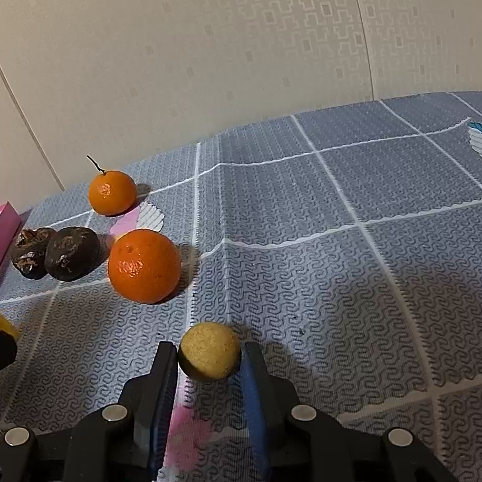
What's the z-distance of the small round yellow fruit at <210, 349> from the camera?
Approx. 11.3 cm.

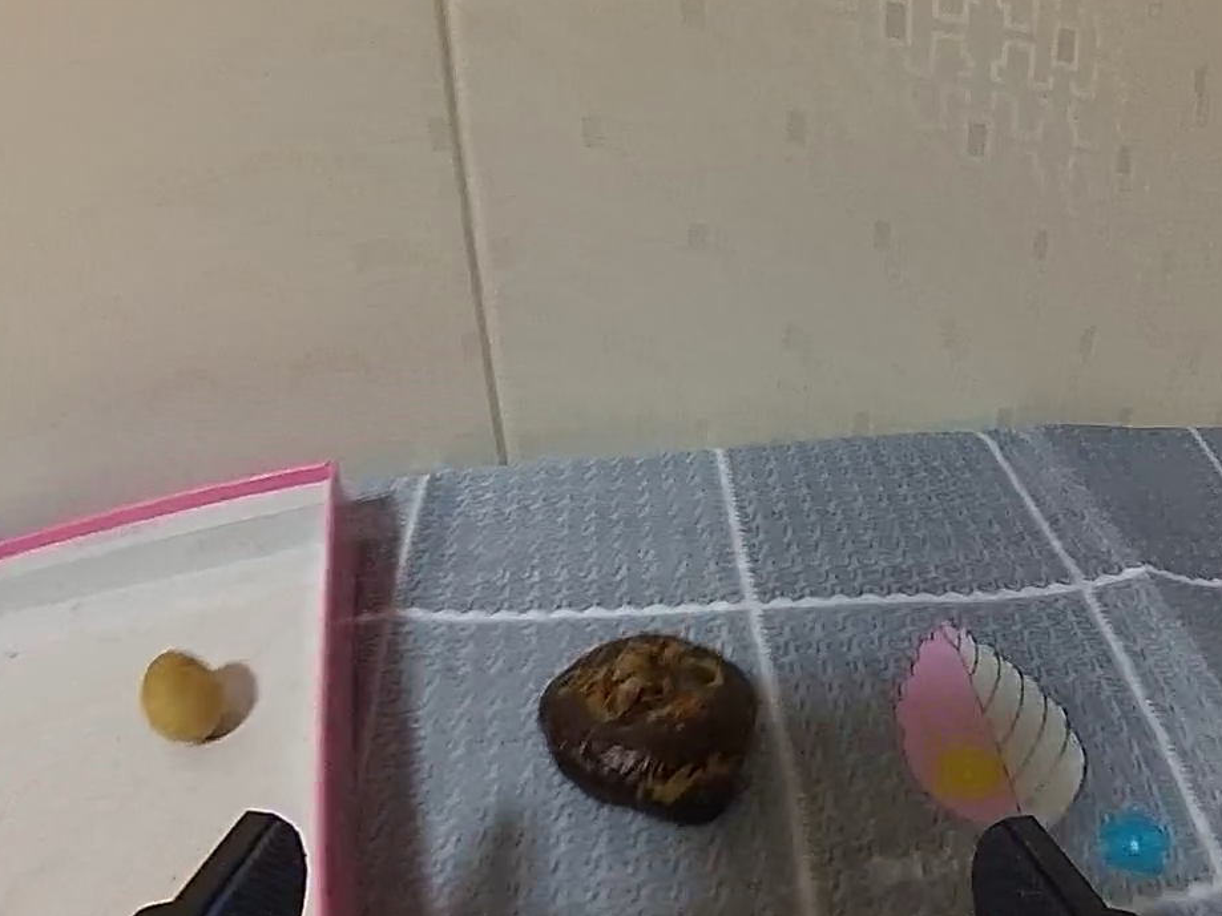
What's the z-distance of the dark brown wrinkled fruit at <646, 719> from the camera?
Approx. 16.8 cm.

